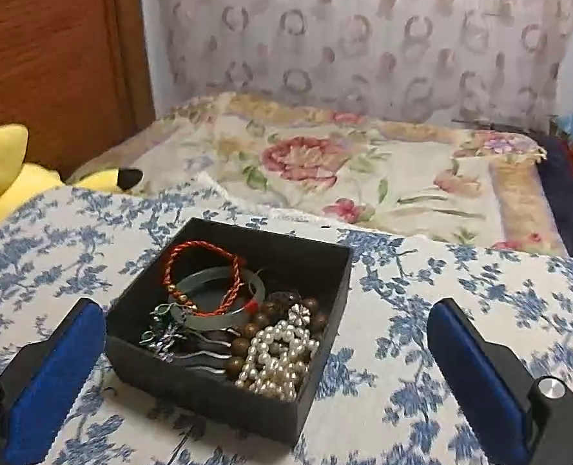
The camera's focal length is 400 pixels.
Operator: Is the surface at x=512, y=68 in front of the surface at x=208, y=138, as seen from the camera?
(A) No
(B) Yes
Robot: A
Operator: Is the surface at x=379, y=75 in front of the surface at x=361, y=250, as seen from the camera?
(A) Yes
(B) No
Robot: B
Operator: Is the surface at x=116, y=92 in front of the surface at x=508, y=21, as seen from the camera?
(A) No
(B) Yes
Robot: B
Operator: From the camera, how far is the surface at x=184, y=377?
(A) 0.29 m
(B) 0.42 m
(C) 0.20 m
Robot: C
Operator: Could you tell me how far apart the surface at x=208, y=138 and the surface at x=116, y=92 really are?
(A) 0.39 m
(B) 0.56 m
Robot: A
